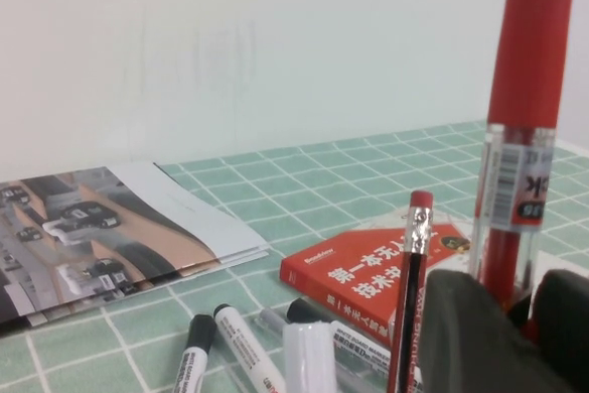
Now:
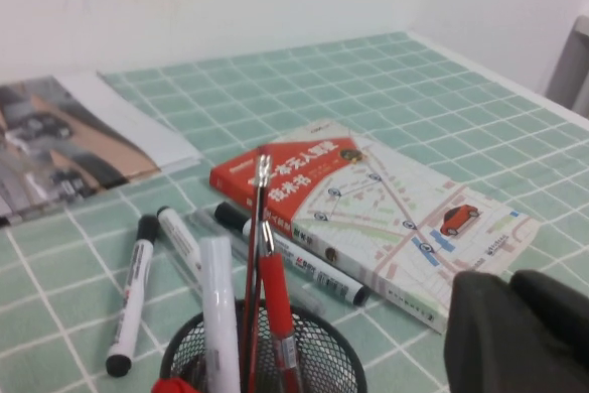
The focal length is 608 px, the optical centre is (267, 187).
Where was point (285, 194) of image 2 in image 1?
[377, 290]
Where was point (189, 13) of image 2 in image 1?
[255, 98]
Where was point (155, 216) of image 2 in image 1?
[211, 316]
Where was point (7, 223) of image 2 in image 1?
[28, 325]
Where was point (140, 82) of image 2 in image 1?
[200, 171]
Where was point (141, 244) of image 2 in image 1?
[192, 353]
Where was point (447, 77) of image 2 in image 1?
[553, 162]
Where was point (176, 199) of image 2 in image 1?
[238, 296]
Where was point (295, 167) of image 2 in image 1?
[386, 257]
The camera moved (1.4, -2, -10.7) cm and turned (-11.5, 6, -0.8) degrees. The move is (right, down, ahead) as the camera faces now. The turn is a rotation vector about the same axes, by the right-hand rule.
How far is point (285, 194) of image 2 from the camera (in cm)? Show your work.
Same point in image 1: (377, 290)
Lens distortion: small
Corrected for the turn = (377, 290) rotated by (11.5, -6, 0.8) degrees = (310, 167)
Parallax in y = 167 − 194 = -27 px
Pixels from centre = 167 − 187 = -20 px
Depth = (focal length × move down − pixels from centre × move ahead) ÷ parallax = (608 × (-2) − (-20) × (-10.7)) ÷ (-27) = (-1216 − 214) ÷ (-27) = -1430 ÷ (-27) = 53.0 cm
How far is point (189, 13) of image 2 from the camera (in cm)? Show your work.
Same point in image 1: (255, 98)
Lens distortion: small
Corrected for the turn = (255, 98) rotated by (11.5, -6, 0.8) degrees = (191, -34)
Parallax in y = -34 − 13 = -47 px
Pixels from centre = -34 − 187 = -221 px
Depth = (focal length × move down − pixels from centre × move ahead) ÷ parallax = (608 × (-2) − (-221) × (-10.7)) ÷ (-47) = (-1216 − 2364.7) ÷ (-47) = -3580.7 ÷ (-47) = 76.2 cm
